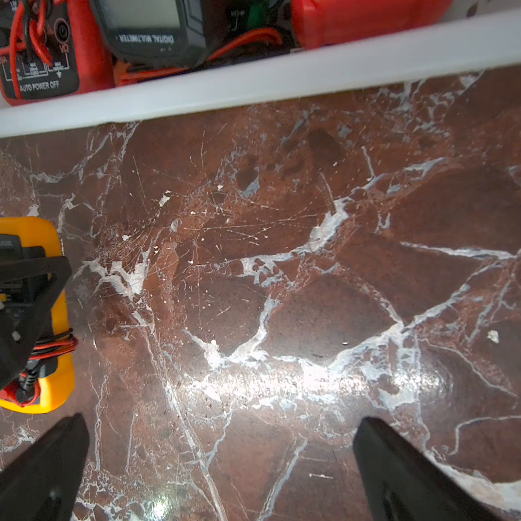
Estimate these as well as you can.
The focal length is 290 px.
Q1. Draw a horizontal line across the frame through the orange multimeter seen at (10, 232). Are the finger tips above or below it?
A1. below

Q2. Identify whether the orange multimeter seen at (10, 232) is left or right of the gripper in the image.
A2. left

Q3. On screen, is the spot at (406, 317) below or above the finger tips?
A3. above

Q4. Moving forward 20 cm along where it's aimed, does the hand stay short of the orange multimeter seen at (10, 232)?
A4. no

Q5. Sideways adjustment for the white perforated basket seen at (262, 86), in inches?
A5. right: 0.6 in

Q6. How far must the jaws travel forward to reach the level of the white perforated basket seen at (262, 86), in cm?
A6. 6.2 cm

